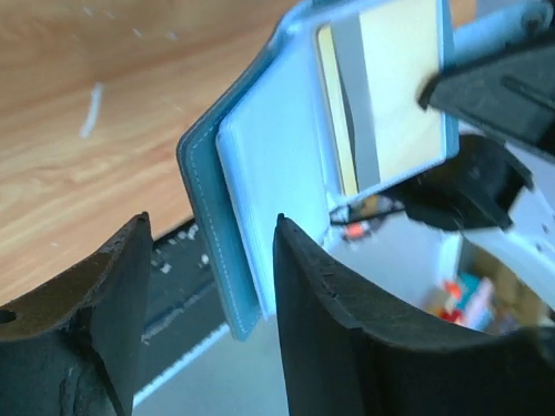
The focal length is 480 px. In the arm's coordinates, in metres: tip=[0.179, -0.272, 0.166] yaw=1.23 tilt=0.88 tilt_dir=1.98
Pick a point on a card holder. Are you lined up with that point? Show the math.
Card holder: pixel (278, 150)
Spot straight below the gripper: (201, 221)
Error right in the picture ≈ 0.041 m
Error up in the picture ≈ 0.014 m
Picture right, in the arm's axes = (cos(yaw), sin(yaw)) = (cos(1.23), sin(1.23)) = (0.334, 0.942)
Picture up, in the arm's axes = (-sin(yaw), cos(yaw)) = (-0.942, 0.334)
Move = error right * picture right + error up * picture up = 0.041 * (0.334, 0.942) + 0.014 * (-0.942, 0.334) = (0.001, 0.043) m
Target = tip + move = (0.179, -0.272) + (0.001, 0.043) = (0.180, -0.229) m
Distance to move = sqrt(0.001^2 + 0.043^2) = 0.043 m
Lined up (within 0.02 m)? 0.043 >= 0.02, so no
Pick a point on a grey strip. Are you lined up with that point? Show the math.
Grey strip: pixel (355, 90)
Spot straight below the gripper: (201, 221)
Error right in the picture ≈ 0.094 m
Error up in the picture ≈ 0.031 m
Picture right, in the arm's axes = (cos(yaw), sin(yaw)) = (cos(1.23), sin(1.23)) = (0.334, 0.942)
Picture up, in the arm's axes = (-sin(yaw), cos(yaw)) = (-0.942, 0.334)
Move = error right * picture right + error up * picture up = 0.094 * (0.334, 0.942) + 0.031 * (-0.942, 0.334) = (0.002, 0.099) m
Target = tip + move = (0.179, -0.272) + (0.002, 0.099) = (0.181, -0.173) m
Distance to move = sqrt(0.002^2 + 0.099^2) = 0.099 m
Lined up (within 0.02 m)? 0.099 >= 0.02, so no
